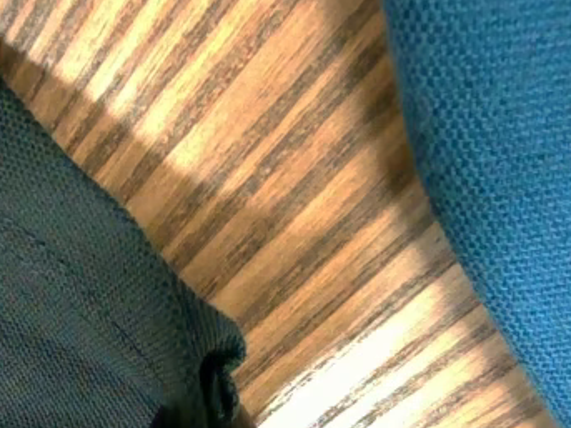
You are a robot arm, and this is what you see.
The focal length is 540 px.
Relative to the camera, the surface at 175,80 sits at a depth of 7.0 centimetres.
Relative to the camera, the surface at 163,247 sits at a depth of 8.0 centimetres.
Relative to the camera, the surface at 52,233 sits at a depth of 7.6 centimetres.
